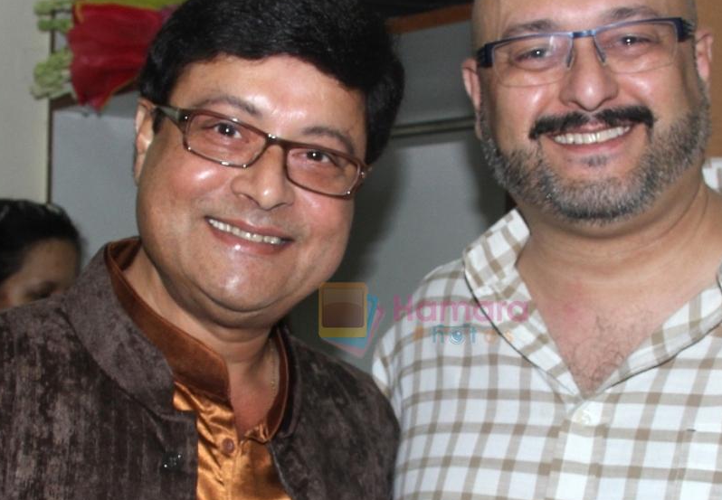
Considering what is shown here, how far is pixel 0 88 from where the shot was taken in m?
3.34

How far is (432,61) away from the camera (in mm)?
2259

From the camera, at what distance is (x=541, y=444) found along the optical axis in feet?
4.77

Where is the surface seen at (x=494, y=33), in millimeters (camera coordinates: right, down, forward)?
(177, -286, 1570)

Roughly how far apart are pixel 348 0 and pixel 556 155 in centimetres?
32

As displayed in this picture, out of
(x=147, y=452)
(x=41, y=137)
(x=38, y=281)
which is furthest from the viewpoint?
(x=41, y=137)

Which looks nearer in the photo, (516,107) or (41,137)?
(516,107)

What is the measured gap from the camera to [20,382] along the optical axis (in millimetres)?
1338

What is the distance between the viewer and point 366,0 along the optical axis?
225cm

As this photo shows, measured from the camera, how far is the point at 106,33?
3.02m

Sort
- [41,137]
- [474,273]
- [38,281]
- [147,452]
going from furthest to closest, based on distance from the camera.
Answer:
1. [41,137]
2. [38,281]
3. [474,273]
4. [147,452]

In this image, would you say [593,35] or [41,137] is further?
[41,137]

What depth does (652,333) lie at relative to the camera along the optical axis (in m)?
1.42

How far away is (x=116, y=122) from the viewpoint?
3423 millimetres

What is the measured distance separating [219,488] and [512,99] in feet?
1.99

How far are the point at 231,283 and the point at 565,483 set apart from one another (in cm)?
46

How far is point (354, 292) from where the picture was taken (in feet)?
9.25

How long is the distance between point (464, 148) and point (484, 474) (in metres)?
1.34

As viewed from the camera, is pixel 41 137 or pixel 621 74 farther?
pixel 41 137

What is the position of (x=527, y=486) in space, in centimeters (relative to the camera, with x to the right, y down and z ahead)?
(21, 29, 144)

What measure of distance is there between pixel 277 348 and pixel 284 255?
25 cm

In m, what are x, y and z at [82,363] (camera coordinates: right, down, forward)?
(-0.32, 0.13, 1.39)

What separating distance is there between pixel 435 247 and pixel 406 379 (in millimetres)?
1100
